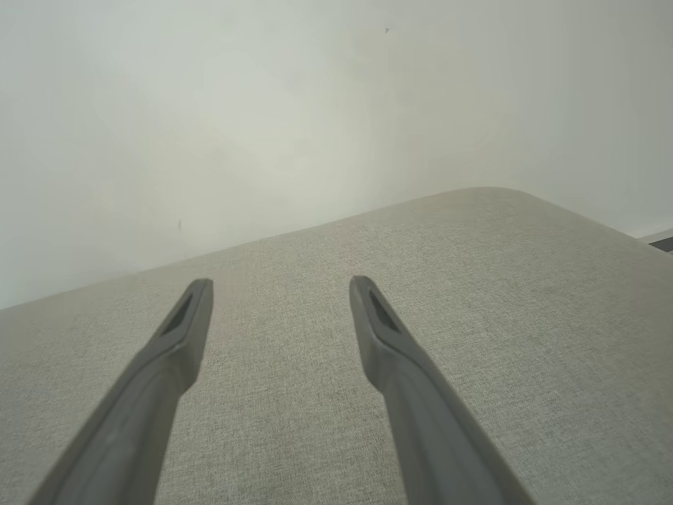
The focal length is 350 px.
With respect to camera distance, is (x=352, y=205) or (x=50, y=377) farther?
(x=352, y=205)

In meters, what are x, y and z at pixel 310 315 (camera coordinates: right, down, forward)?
(-0.021, 0.050, 0.270)

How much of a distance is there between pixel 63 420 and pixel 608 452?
318 mm

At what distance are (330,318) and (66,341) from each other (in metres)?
0.250

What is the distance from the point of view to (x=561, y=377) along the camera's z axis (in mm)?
200

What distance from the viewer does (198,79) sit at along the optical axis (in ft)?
1.610

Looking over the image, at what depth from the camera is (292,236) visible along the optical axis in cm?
42.9

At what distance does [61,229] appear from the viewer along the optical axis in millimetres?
518

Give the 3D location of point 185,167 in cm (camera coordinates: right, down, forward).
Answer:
(-23.8, -13.4, 53.0)

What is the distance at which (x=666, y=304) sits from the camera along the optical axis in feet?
0.794

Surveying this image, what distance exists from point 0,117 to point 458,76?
0.685 m

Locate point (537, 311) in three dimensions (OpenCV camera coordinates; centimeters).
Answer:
(13.7, 4.1, 24.9)

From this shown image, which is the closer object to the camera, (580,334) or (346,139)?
(580,334)

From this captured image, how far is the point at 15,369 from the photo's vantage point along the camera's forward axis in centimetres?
25.7

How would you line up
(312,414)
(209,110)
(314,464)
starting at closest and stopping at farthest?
(314,464)
(312,414)
(209,110)

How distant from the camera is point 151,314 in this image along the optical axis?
0.305 metres

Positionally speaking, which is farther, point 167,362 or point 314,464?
point 314,464

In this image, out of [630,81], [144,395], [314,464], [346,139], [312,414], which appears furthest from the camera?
[630,81]

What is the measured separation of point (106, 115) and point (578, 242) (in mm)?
598

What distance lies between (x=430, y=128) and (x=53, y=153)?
58.8 centimetres

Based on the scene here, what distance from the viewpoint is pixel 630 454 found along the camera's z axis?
6.33 inches

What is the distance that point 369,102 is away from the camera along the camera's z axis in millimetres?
557

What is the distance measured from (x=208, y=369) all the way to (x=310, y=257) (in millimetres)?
165
